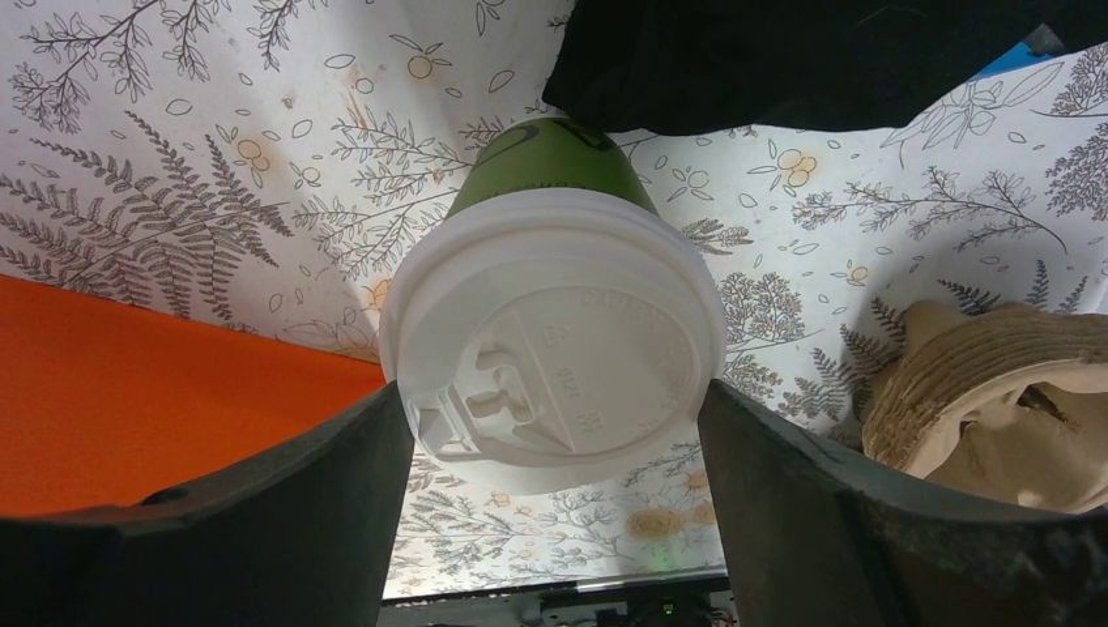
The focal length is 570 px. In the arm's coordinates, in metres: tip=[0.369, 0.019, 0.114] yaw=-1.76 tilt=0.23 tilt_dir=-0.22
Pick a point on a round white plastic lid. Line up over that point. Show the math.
Round white plastic lid: pixel (555, 329)
Spot straight below the gripper: (556, 389)
Error right in the image ≈ 0.001 m
Error up in the image ≈ 0.024 m
Image right, in the arm's axes = (cos(yaw), sin(yaw)) = (cos(-1.76), sin(-1.76)) = (-0.188, -0.982)
Image up, in the arm's axes = (-sin(yaw), cos(yaw)) = (0.982, -0.188)
Move = error right * image right + error up * image up = 0.001 * (-0.188, -0.982) + 0.024 * (0.982, -0.188) = (0.023, -0.005) m
Goal = tip + move = (0.369, 0.019) + (0.023, -0.005) = (0.392, 0.014) m
Length of the move = sqrt(0.023^2 + (-0.005)^2) = 0.024 m
Lined up before the move (within 0.02 m)? 0.024 >= 0.02, so no
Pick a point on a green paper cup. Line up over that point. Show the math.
Green paper cup: pixel (548, 153)
Spot straight below the gripper: (556, 389)
Error right in the image ≈ -0.002 m
Error up in the image ≈ 0.042 m
Image right, in the arm's axes = (cos(yaw), sin(yaw)) = (cos(-1.76), sin(-1.76)) = (-0.188, -0.982)
Image up, in the arm's axes = (-sin(yaw), cos(yaw)) = (0.982, -0.188)
Move = error right * image right + error up * image up = -0.002 * (-0.188, -0.982) + 0.042 * (0.982, -0.188) = (0.042, -0.006) m
Goal = tip + move = (0.369, 0.019) + (0.042, -0.006) = (0.411, 0.013) m
Length of the move = sqrt(0.042^2 + (-0.006)^2) = 0.042 m
Lined up before the move (within 0.02 m)? 0.042 >= 0.02, so no
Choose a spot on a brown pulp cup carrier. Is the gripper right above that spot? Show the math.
Brown pulp cup carrier: pixel (987, 423)
Spot straight below the gripper: (556, 389)
Error right in the image ≈ 0.214 m
Error up in the image ≈ -0.109 m
Image right, in the arm's axes = (cos(yaw), sin(yaw)) = (cos(-1.76), sin(-1.76)) = (-0.188, -0.982)
Image up, in the arm's axes = (-sin(yaw), cos(yaw)) = (0.982, -0.188)
Move = error right * image right + error up * image up = 0.214 * (-0.188, -0.982) + (-0.109) * (0.982, -0.188) = (-0.147, -0.190) m
Goal = tip + move = (0.369, 0.019) + (-0.147, -0.190) = (0.222, -0.171) m
Length of the move = sqrt((-0.147)^2 + (-0.190)^2) = 0.240 m
Lined up (within 0.02 m)? 0.240 >= 0.02, so no
